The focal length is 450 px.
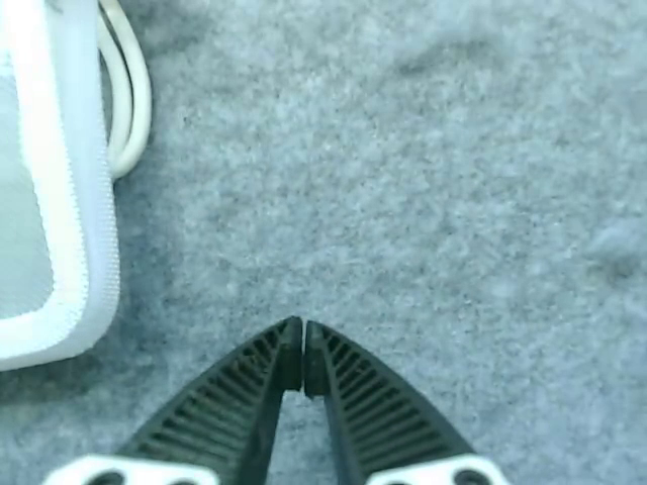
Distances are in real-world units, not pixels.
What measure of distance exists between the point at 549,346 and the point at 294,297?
0.245ft

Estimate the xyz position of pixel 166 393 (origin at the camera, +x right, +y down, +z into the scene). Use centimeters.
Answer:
(-5.1, 4.6, 13.9)

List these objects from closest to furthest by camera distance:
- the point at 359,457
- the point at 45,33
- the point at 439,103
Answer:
the point at 359,457
the point at 45,33
the point at 439,103

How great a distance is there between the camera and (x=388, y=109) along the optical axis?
147 mm

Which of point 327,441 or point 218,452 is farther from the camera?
point 327,441

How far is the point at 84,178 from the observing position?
12.3 cm

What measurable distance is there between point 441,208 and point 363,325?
43mm

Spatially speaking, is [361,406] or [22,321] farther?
[22,321]

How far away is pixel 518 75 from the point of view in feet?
0.47

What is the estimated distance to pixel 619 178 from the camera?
0.14m

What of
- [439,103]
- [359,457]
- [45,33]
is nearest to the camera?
[359,457]

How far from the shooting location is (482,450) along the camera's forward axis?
12.7cm

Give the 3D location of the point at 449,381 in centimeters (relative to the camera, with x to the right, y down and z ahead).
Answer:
(3.3, 3.9, 13.0)

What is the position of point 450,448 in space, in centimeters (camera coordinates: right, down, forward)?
(2.1, 3.7, 8.3)

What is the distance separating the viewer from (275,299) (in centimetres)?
14.0

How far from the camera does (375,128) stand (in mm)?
146

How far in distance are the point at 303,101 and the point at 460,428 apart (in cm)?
11.1

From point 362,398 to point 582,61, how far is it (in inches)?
4.88

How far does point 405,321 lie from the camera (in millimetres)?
134

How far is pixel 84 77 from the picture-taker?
12.8 cm

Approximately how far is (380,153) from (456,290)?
1.92 inches

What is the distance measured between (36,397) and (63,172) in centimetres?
7.4

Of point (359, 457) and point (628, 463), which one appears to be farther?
point (628, 463)
